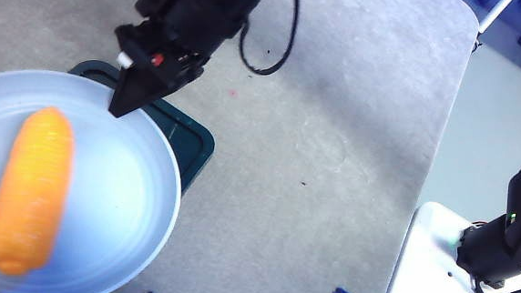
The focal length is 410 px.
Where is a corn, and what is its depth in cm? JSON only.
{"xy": [30, 201], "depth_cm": 30.3}
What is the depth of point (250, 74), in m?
0.506
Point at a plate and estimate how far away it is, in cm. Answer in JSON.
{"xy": [123, 201], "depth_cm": 37.4}
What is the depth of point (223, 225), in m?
0.407
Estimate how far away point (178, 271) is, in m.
0.373
